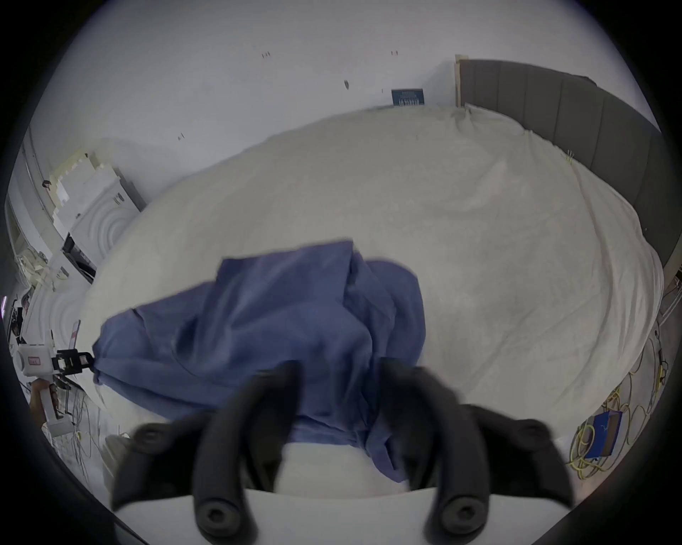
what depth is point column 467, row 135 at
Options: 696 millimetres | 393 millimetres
393 millimetres

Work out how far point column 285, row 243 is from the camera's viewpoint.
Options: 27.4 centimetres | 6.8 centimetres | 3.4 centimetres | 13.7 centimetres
27.4 centimetres

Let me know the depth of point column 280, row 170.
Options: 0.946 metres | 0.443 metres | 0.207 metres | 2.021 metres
0.443 metres

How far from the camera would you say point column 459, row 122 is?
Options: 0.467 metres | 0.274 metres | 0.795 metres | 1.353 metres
0.467 metres

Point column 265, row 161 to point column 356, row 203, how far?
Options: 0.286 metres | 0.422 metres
0.422 metres

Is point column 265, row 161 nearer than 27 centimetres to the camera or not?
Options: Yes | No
No

